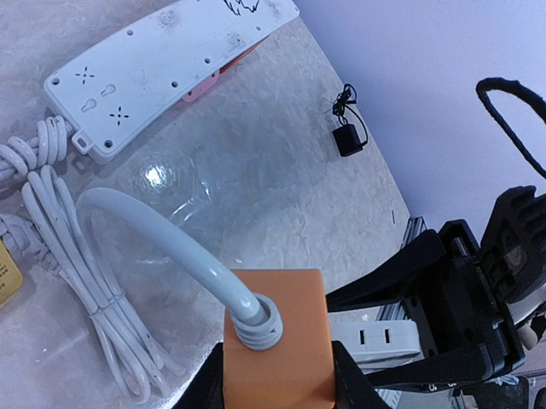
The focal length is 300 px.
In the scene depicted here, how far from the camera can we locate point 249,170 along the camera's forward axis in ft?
1.123

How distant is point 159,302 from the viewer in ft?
0.739

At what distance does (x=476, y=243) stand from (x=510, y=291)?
5.8 centimetres

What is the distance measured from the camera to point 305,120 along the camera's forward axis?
1.509ft

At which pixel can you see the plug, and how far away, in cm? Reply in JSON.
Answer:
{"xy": [375, 336], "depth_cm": 12.8}

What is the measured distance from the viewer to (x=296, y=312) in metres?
0.086

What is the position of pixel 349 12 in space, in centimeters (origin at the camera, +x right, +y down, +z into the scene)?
(17.7, -45.1, 59.1)

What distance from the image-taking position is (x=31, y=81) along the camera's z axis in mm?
182

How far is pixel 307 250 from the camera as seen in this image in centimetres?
37.6

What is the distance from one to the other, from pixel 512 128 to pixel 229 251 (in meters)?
0.650

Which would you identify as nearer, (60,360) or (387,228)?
(60,360)

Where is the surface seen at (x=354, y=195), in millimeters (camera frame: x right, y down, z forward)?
(139, -16, 507)

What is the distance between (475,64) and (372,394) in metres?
0.693

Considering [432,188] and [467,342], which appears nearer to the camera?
[467,342]

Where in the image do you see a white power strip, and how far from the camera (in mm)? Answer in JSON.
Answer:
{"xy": [163, 64], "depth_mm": 213}

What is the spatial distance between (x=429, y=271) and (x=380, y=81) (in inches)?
23.30

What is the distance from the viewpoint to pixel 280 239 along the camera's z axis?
1.139 feet

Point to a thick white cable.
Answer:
(163, 231)

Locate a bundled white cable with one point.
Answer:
[69, 256]

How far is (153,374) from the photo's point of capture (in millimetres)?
161

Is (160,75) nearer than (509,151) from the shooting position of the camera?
Yes
